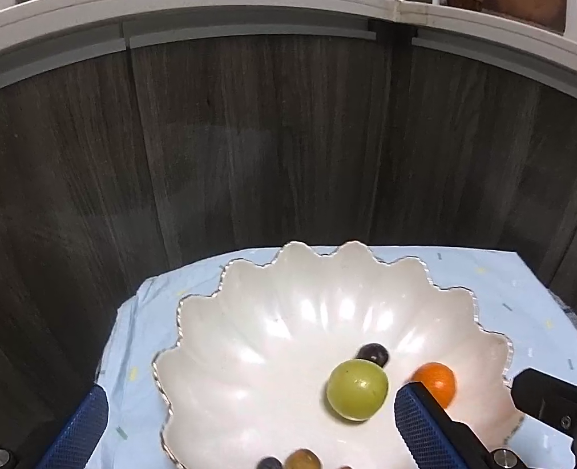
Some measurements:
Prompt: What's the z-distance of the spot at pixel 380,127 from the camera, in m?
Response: The depth is 0.623 m.

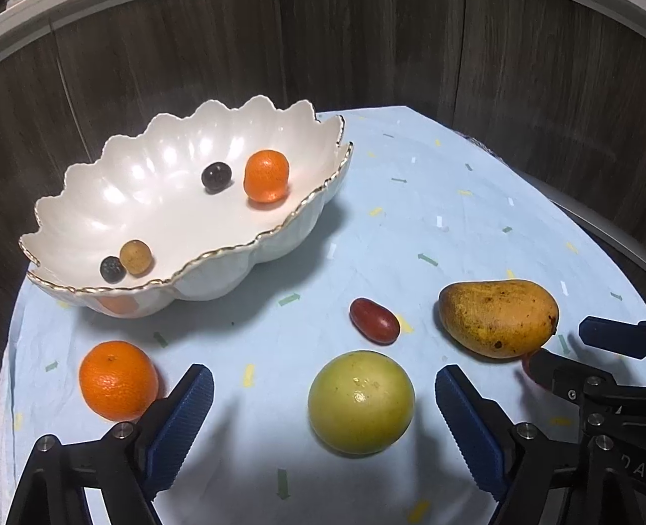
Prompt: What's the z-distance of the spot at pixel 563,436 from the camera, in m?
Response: The depth is 0.112 m.

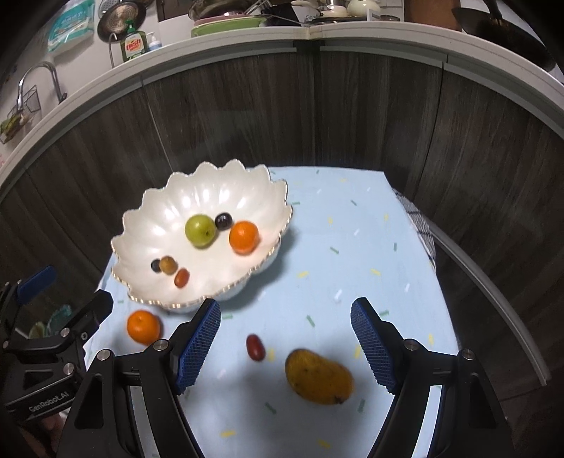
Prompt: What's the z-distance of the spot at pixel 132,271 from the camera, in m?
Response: The depth is 0.259 m.

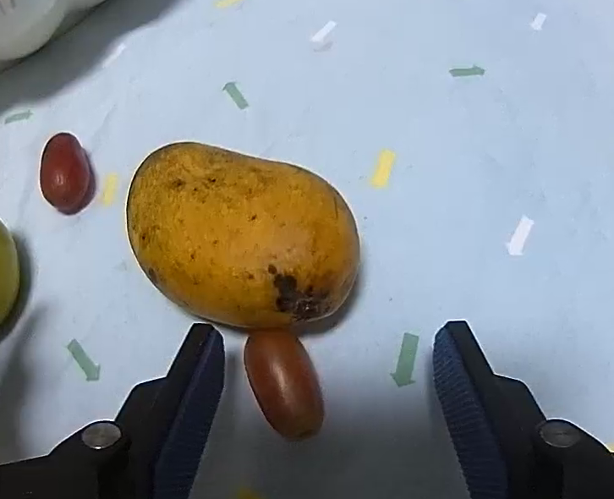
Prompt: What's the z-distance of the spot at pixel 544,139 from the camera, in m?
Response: The depth is 0.168 m.

